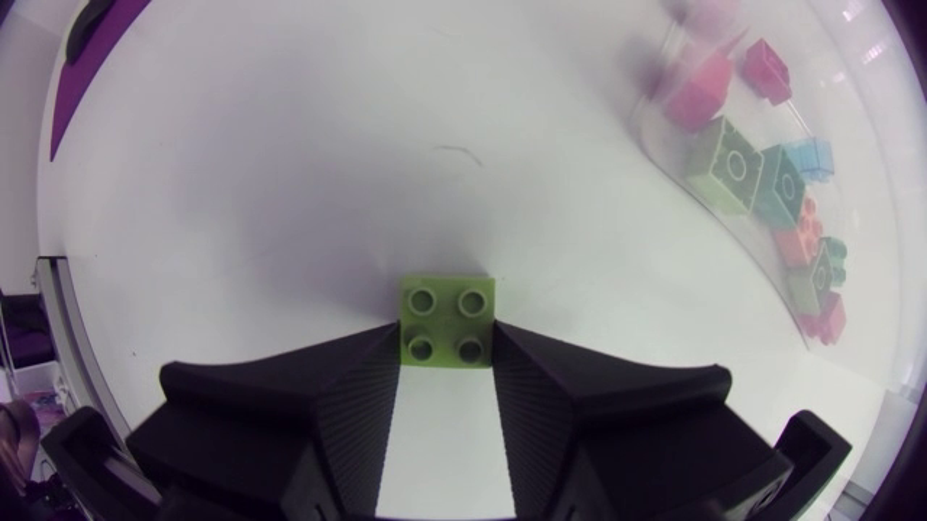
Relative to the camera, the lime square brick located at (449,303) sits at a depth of 10.6 cm.
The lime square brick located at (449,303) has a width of 3.0 cm.
